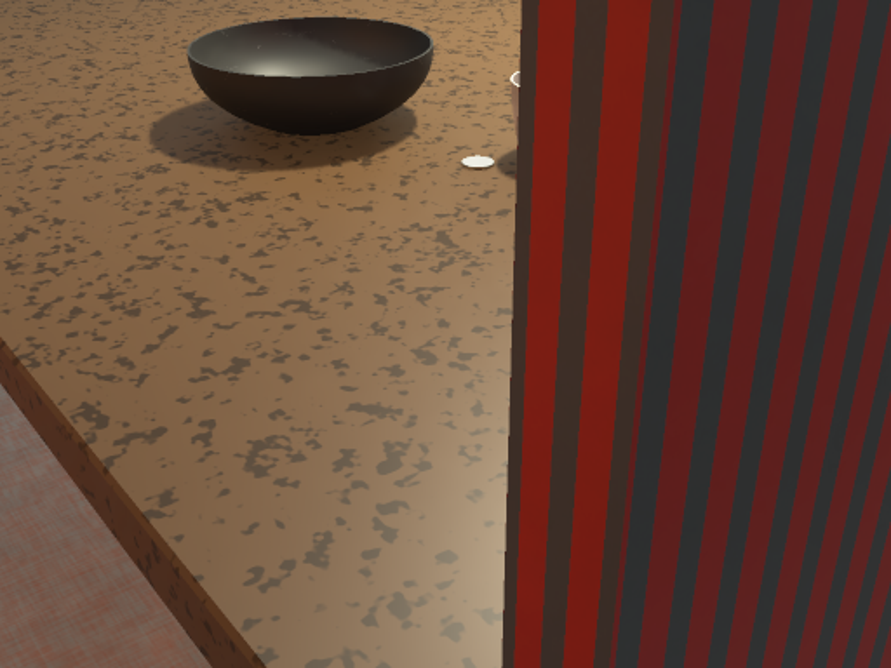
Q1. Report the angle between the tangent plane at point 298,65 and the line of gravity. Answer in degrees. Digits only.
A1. 46

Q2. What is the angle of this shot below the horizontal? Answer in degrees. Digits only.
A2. 29

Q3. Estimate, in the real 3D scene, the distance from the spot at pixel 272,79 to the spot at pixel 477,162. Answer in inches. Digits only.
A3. 5

